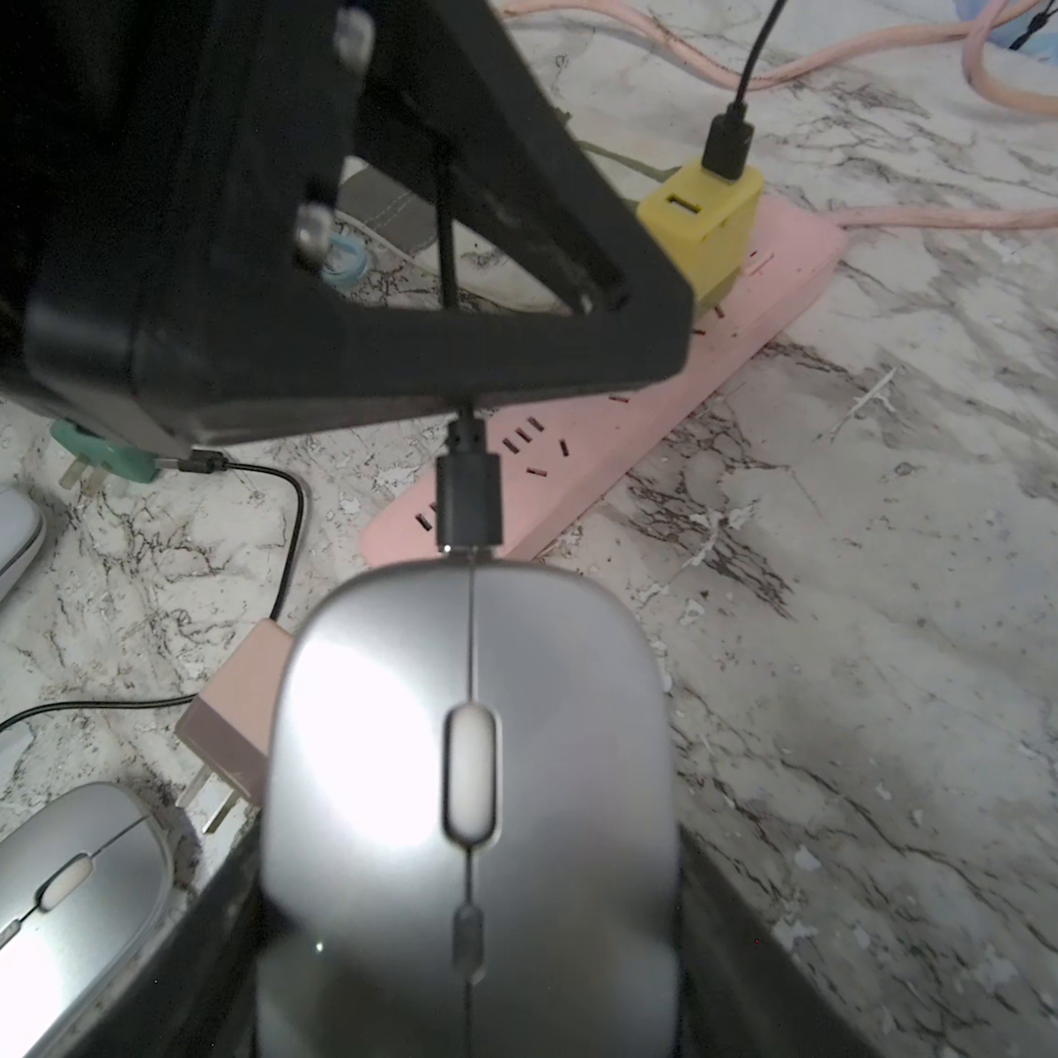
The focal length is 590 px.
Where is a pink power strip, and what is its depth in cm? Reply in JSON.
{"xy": [568, 446], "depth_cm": 21.5}
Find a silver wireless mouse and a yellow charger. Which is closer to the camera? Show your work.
Silver wireless mouse: pixel (468, 824), depth ≈ 7.4 cm
Yellow charger: pixel (697, 211), depth ≈ 19.3 cm
Comparison: 7.4 < 19.3
Closer to the camera: silver wireless mouse
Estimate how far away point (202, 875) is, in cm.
19.5
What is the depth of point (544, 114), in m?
0.078
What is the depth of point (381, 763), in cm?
7.6
